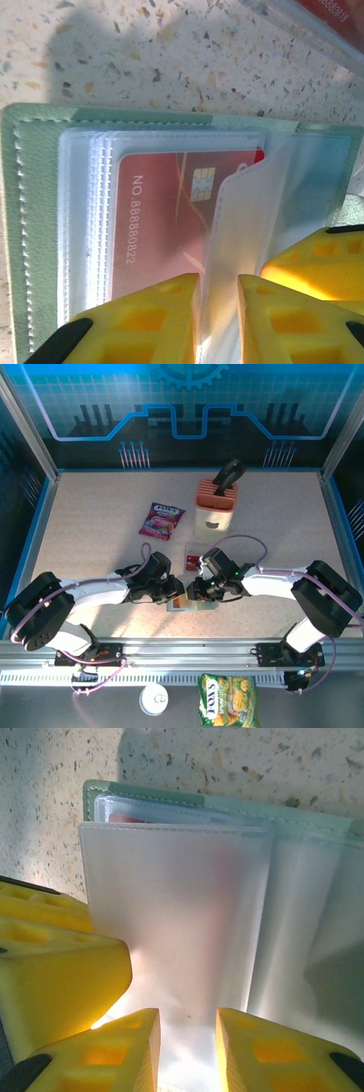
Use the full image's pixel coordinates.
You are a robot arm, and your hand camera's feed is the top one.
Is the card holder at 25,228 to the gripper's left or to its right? Left, as far as I can tell.
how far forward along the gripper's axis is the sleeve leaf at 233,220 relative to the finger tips 0.026 m along the approach axis.
